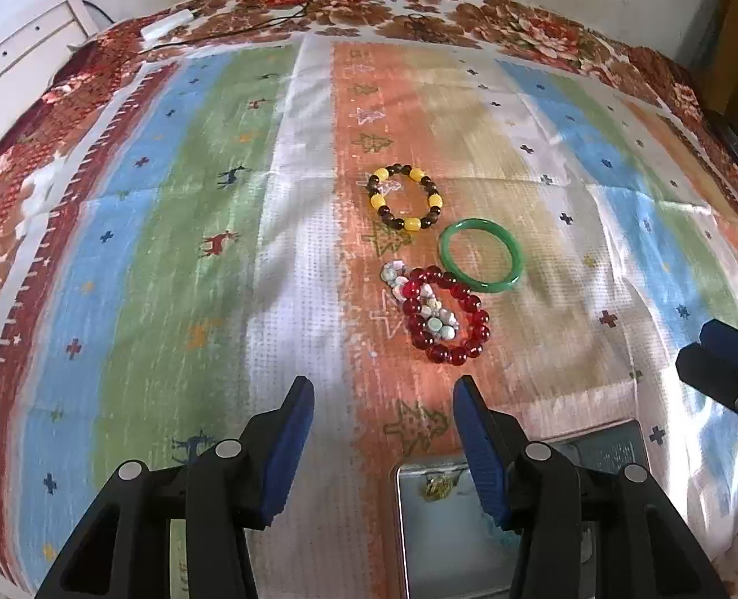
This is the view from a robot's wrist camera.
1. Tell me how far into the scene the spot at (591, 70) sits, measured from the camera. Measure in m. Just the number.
0.616
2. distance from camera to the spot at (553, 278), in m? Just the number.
0.273
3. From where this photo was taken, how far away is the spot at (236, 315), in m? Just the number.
0.234
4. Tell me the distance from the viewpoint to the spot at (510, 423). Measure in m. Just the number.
0.088
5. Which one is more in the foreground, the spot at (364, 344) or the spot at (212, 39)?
spot at (364, 344)
